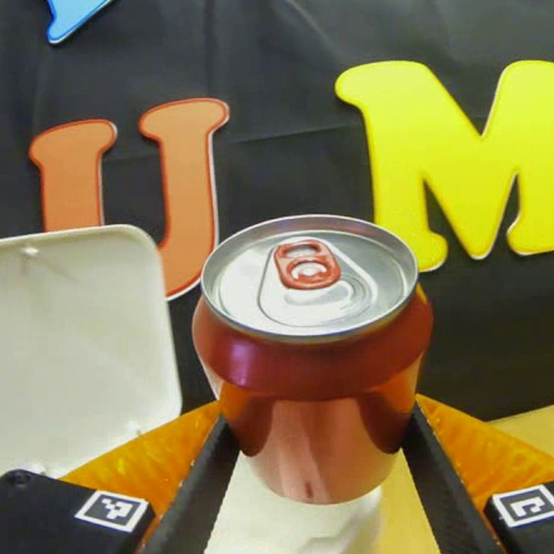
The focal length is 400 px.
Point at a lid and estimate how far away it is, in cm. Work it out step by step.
Position in the image: (310, 277)
Opposite edges: (202, 278), (417, 278)
Apparent span = 417 - 202 = 215 px
Actual span ≈ 5.0 cm
Depth = focal length × actual span / apparent span = 400 × 5.0 / 215 = 9.3 cm
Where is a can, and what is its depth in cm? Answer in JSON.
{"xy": [310, 330], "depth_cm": 7.8}
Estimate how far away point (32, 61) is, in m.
0.477
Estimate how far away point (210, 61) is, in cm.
48.3
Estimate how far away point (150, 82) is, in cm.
48.4
